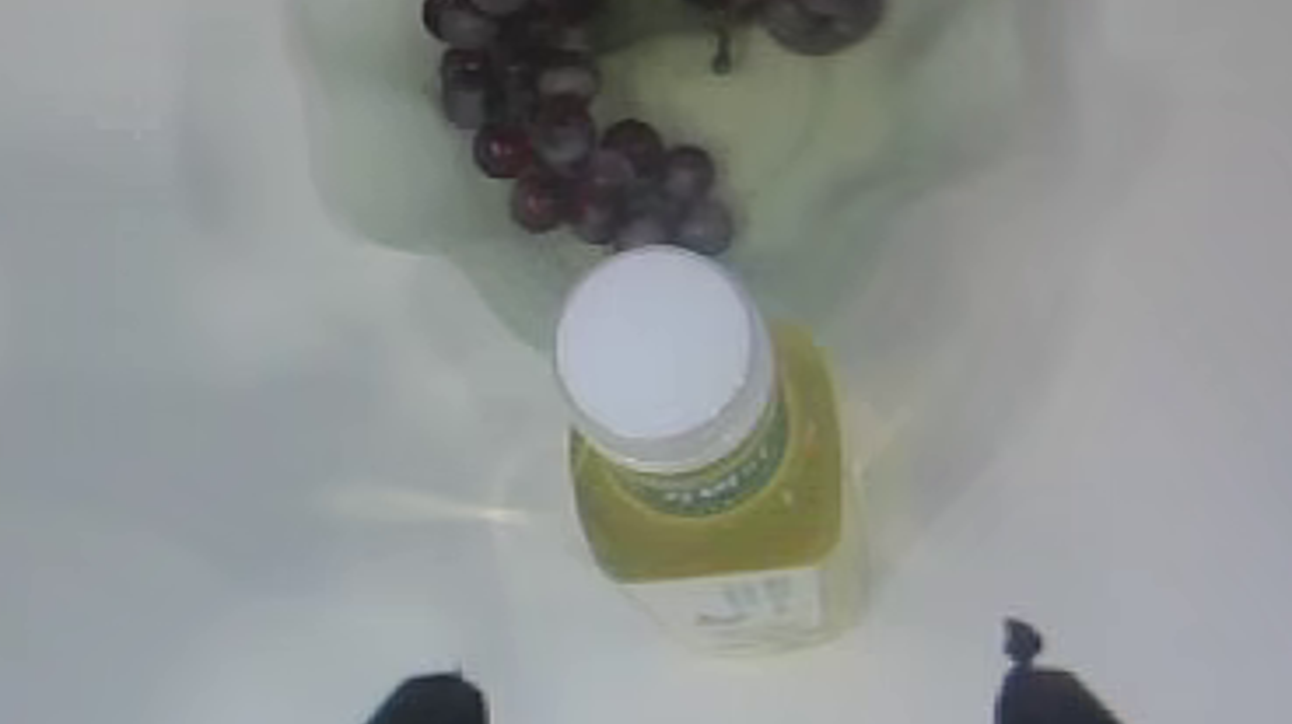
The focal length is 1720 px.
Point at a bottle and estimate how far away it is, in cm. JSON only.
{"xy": [705, 452], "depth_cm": 32.5}
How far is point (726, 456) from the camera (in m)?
0.330
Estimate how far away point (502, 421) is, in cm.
53.7
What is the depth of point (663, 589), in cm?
39.4
